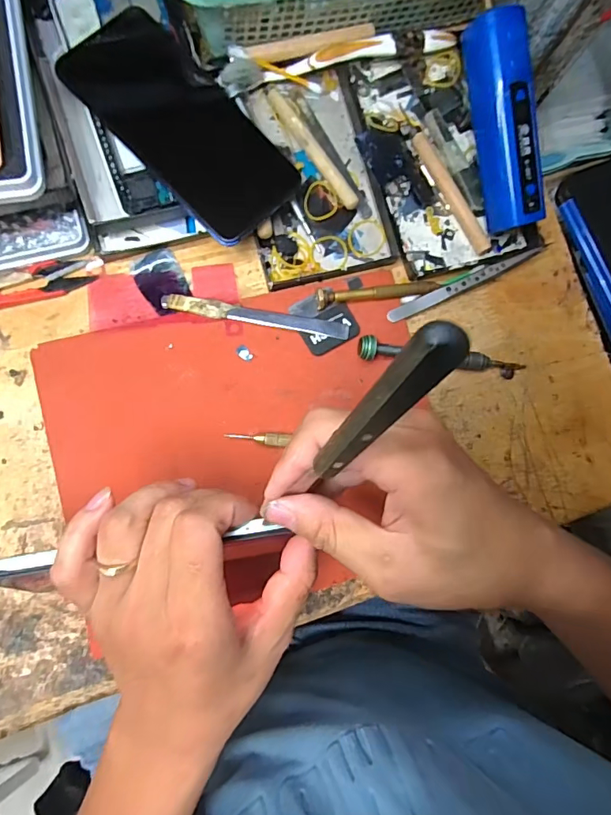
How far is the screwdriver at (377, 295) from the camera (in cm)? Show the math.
Edges: (316, 300), (436, 283)
Actual span across the view ~ 8.6 cm
Span in the image = sqrt((436 - 316)**2 + (300 - 283)**2) = 121 px
Focal length ~ 470 px
Depth = focal length * actual span / span in the image = 470 * 8.6 / 121 = 33.4 cm
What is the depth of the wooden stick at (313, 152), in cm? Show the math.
Edges: (270, 87), (353, 209)
Actual span across the view ~ 10.6 cm
Span in the image = sqrt((353 - 270)**2 + (209 - 87)**2) = 148 px
Depth = focal length * actual span / span in the image = 470 * 10.6 / 148 = 33.7 cm
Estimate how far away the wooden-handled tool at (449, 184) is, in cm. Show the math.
Edges: (409, 127), (484, 254)
Actual span across the view ~ 11.0 cm
Span in the image = sqrt((484 - 409)**2 + (254 - 127)**2) = 147 px
Depth = focal length * actual span / span in the image = 470 * 11.0 / 147 = 35.2 cm
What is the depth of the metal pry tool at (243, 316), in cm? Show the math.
Edges: (161, 300), (349, 334)
Actual span across the view ~ 13.3 cm
Span in the image = sqrt((349 - 161)**2 + (334 - 300)**2) = 191 px
Depth = focal length * actual span / span in the image = 470 * 13.3 / 191 = 32.7 cm
